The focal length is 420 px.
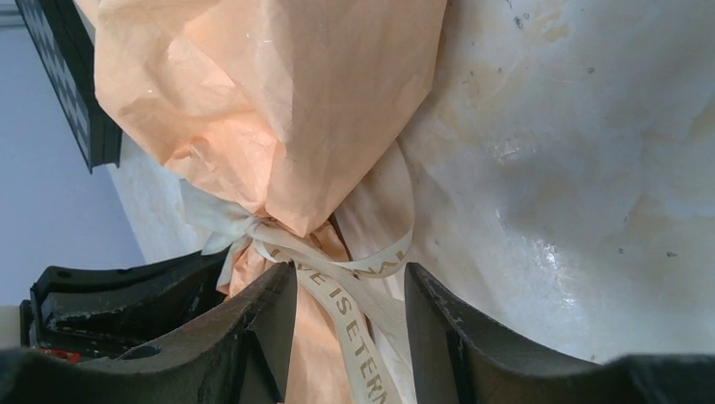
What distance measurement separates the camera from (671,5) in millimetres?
98

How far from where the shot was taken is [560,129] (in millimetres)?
126

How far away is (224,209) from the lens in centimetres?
21.4

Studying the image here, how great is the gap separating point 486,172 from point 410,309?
5.7 centimetres

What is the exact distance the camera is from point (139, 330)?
0.25 metres

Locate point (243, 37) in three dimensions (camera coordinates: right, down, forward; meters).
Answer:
(-0.030, -0.043, 0.109)

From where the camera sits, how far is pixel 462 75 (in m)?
0.15

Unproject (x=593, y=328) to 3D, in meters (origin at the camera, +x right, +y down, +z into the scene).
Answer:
(0.078, 0.042, 0.136)

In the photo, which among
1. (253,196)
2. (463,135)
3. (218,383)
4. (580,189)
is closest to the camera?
(218,383)

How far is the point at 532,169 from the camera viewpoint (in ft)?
0.45

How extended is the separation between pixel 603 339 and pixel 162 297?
0.773 feet

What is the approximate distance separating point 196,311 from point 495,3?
0.25 meters

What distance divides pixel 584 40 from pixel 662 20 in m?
0.02

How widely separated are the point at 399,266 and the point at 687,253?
107 mm

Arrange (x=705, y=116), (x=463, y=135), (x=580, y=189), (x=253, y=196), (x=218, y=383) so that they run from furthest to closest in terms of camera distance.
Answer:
(x=253, y=196), (x=463, y=135), (x=580, y=189), (x=705, y=116), (x=218, y=383)

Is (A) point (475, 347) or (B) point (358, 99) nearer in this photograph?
(A) point (475, 347)

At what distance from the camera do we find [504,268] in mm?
157

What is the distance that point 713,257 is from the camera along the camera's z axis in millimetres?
106

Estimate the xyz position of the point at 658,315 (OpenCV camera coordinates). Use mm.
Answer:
(88, 33, 120)

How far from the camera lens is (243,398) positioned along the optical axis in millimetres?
79

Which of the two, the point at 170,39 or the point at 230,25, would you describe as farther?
the point at 170,39

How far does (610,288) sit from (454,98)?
8.1 centimetres
